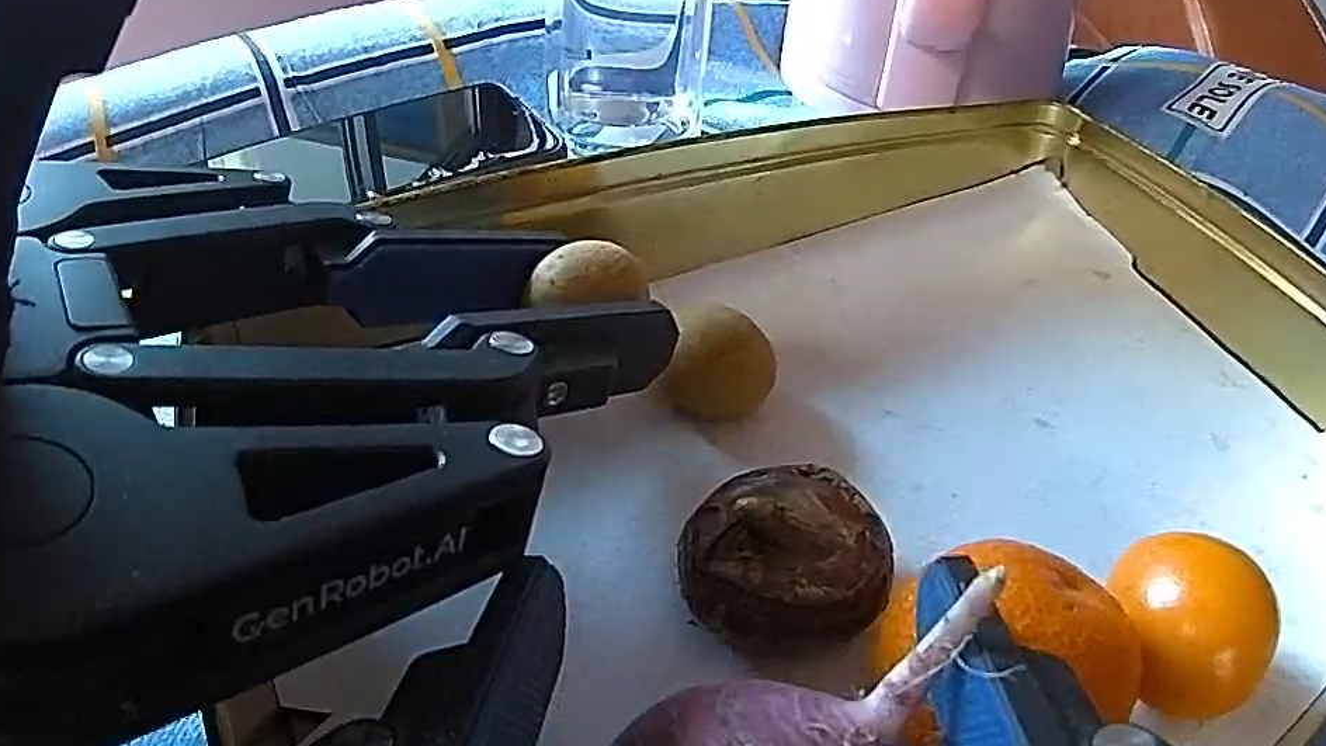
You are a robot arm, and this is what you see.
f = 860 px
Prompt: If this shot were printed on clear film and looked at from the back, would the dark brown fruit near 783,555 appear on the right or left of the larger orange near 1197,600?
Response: right

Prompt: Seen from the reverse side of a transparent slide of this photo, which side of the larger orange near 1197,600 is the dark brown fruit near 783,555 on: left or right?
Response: right

